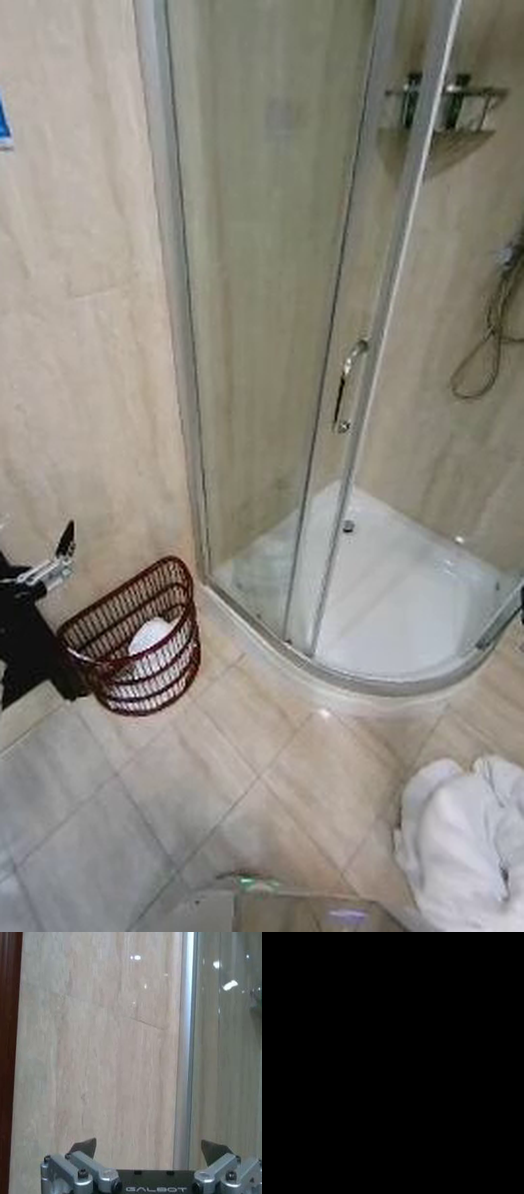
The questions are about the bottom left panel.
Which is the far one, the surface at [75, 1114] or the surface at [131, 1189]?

Of the surface at [75, 1114] and the surface at [131, 1189], the more remote from the camera is the surface at [75, 1114].

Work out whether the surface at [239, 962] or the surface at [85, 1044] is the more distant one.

When the surface at [239, 962] and the surface at [85, 1044] are compared by camera distance, the farther is the surface at [239, 962].

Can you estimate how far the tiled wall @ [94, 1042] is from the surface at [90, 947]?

A straight line from the surface at [90, 947] to the tiled wall @ [94, 1042] would be 160 mm long.

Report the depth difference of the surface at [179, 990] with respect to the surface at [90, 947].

The depth gap between the surface at [90, 947] and the farther surface at [179, 990] is 216 mm.

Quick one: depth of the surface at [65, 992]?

In camera coordinates, the surface at [65, 992] has a depth of 462 mm.

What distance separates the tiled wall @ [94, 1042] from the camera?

The distance from the camera to the tiled wall @ [94, 1042] is 507 mm.

